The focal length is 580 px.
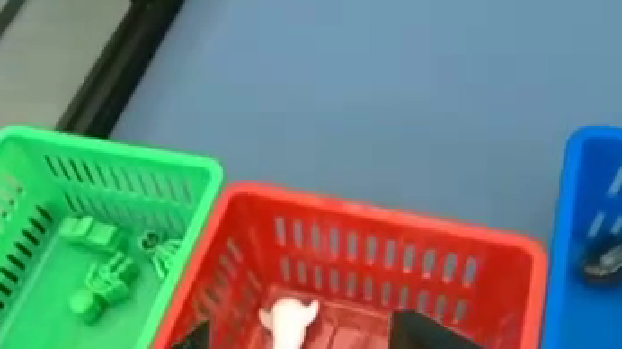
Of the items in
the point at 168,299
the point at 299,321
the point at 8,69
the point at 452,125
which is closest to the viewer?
the point at 168,299

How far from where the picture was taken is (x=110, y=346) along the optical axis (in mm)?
239

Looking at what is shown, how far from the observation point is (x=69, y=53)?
1616 millimetres

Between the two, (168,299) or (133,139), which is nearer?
(168,299)

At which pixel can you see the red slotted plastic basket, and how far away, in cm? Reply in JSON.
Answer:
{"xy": [498, 277], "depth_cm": 20.4}

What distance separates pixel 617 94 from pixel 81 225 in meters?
0.259

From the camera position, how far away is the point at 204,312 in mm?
205

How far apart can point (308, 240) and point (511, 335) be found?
7.8cm

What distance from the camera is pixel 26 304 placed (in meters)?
0.253

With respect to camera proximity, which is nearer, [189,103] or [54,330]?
[54,330]

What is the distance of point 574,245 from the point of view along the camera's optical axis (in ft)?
0.796

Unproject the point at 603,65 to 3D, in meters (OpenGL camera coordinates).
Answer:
(0.140, 0.051, -0.309)

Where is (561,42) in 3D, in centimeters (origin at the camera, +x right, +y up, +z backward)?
(12.5, 6.5, -32.1)

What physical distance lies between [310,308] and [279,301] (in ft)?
0.043

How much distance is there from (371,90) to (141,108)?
0.127 metres

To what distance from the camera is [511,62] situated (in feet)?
1.038

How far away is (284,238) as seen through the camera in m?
0.227

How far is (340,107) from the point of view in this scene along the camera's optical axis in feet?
1.020
